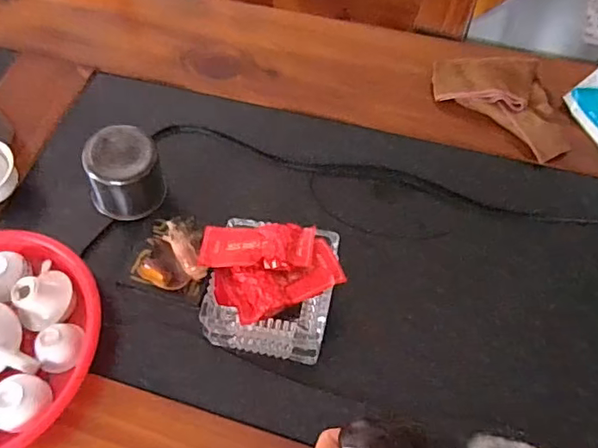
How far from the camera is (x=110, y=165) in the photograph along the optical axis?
60.5 cm

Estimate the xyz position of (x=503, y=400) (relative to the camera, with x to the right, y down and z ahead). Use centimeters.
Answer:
(20.5, 17.7, 54.6)

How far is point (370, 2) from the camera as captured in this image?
1.266m

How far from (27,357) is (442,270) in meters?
0.453

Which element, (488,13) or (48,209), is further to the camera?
(488,13)

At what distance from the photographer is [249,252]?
0.541 m

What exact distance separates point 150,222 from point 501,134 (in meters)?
0.453

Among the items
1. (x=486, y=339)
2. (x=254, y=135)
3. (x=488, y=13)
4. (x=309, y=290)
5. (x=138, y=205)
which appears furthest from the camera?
(x=488, y=13)

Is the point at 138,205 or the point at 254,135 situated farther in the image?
the point at 254,135

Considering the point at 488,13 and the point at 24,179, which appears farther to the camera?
the point at 488,13

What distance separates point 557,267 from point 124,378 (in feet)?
1.569

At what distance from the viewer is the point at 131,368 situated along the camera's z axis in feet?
1.862

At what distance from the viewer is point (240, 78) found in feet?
2.494

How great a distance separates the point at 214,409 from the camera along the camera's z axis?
1.781 ft

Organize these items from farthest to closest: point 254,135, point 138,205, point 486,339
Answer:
point 254,135 → point 138,205 → point 486,339

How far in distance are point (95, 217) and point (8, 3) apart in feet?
1.461

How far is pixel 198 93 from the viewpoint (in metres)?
0.750

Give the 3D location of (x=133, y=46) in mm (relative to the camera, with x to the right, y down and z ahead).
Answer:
(-246, -262, 807)

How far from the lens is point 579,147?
2.268ft

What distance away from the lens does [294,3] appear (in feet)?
5.674

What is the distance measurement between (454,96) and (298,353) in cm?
39.2

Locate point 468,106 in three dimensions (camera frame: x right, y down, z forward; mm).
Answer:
(218, -152, 702)

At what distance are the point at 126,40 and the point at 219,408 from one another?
0.562 m
